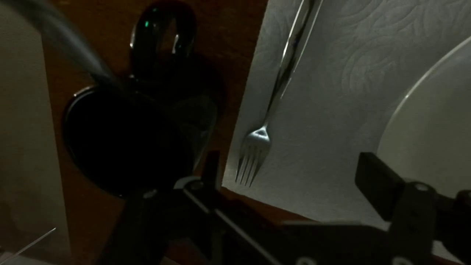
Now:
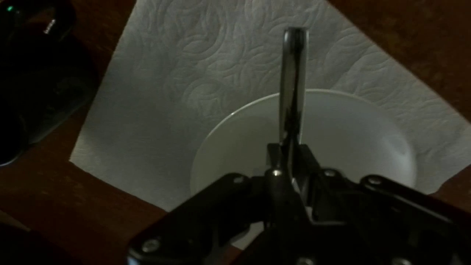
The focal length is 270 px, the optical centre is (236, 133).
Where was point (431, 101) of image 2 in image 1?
out of view
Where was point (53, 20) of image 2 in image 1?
[177, 35]
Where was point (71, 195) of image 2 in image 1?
hidden
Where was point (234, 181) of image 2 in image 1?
on the gripper
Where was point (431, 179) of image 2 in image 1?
out of view
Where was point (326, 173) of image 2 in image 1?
on the gripper
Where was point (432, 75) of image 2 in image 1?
out of view
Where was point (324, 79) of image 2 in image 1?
out of view
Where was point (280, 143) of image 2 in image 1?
moved
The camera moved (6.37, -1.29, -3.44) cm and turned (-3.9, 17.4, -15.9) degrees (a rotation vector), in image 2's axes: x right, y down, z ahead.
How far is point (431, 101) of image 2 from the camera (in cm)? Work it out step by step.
In image 1: out of view, so can't triangulate
Depth by eye ≈ 24.6 cm
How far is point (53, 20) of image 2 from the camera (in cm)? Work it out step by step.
In image 1: (177, 35)
Lens distortion: small
Corrected for the turn = (177, 35) rotated by (3.9, -17.4, 15.9) degrees = (118, -25)
Parallax in x = 118 − 53 = 65 px
Pixels from centre = 118 − 236 = -118 px
Depth = (focal length × move right − pixels from centre × move ahead) / parallax = (270 × 6.37 − (-118) × (-3.44)) / 65 = (1719.9 − 405.92) / 65 = 1313.98 / 65 = 20.2 cm
